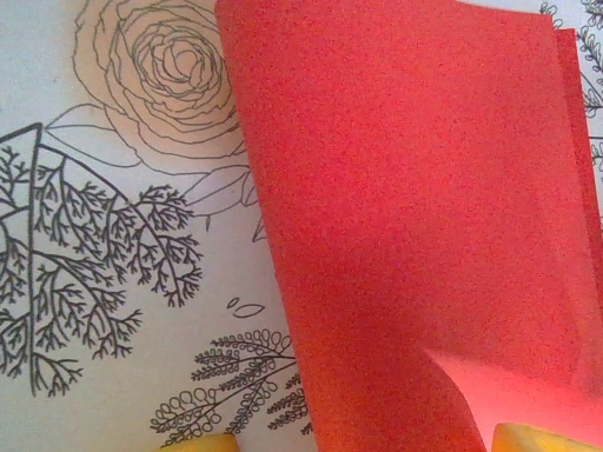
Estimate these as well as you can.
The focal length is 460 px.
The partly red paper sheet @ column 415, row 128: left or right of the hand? Right, that's it.
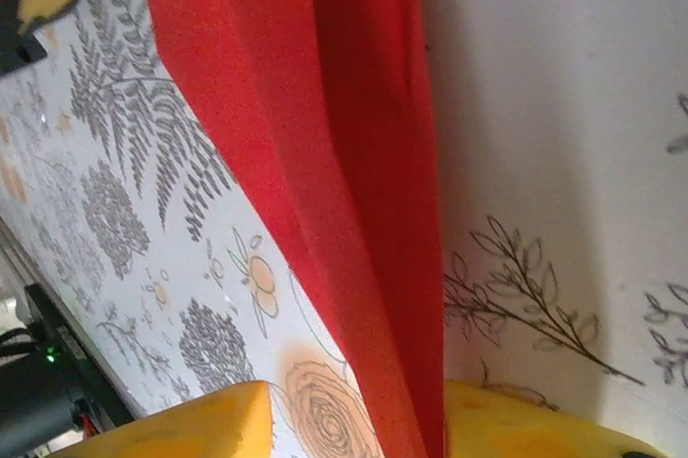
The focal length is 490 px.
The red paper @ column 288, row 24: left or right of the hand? Left, that's it.
